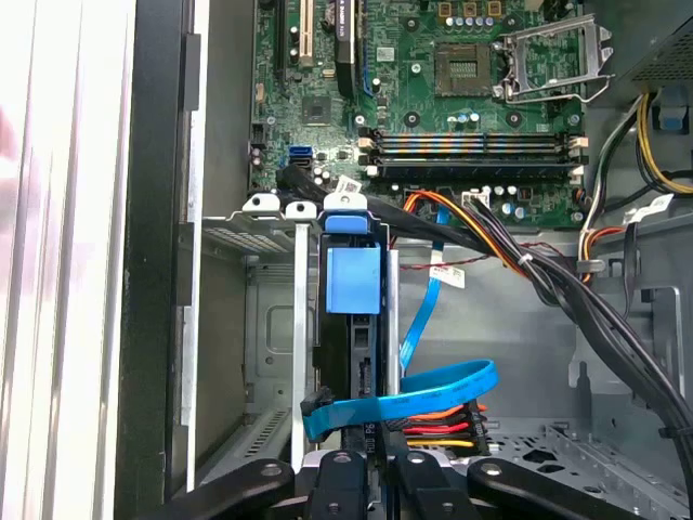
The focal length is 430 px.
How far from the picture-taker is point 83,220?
1.147 feet

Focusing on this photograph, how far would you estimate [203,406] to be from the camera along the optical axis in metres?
0.220

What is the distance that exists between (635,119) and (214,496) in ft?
1.149

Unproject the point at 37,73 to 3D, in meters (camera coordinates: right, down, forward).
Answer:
(-0.264, -0.166, 0.364)

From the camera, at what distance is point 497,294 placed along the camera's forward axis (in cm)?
32.7

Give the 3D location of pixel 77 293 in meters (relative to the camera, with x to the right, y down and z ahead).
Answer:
(-0.216, 0.021, 0.344)

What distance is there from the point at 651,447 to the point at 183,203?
28.4 centimetres

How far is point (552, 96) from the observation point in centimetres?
30.5

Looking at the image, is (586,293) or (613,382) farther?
(613,382)

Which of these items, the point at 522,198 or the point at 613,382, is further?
the point at 522,198

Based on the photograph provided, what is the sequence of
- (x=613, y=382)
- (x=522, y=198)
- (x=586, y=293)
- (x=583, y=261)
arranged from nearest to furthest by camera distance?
(x=586, y=293) → (x=613, y=382) → (x=583, y=261) → (x=522, y=198)

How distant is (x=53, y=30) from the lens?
0.366 meters

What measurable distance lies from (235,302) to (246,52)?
18.2 centimetres

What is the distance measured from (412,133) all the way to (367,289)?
180 mm

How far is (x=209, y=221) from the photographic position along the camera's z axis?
18.1cm

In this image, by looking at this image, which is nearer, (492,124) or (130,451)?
(130,451)

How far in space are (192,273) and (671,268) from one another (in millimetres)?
239

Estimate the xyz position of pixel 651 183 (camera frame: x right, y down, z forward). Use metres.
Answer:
(0.204, -0.055, 0.283)

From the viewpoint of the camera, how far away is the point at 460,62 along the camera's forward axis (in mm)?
322

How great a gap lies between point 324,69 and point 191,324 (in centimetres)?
24.1

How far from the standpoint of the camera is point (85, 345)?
0.340 meters

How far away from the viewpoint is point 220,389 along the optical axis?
25.4 centimetres

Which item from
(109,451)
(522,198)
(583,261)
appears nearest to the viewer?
(583,261)
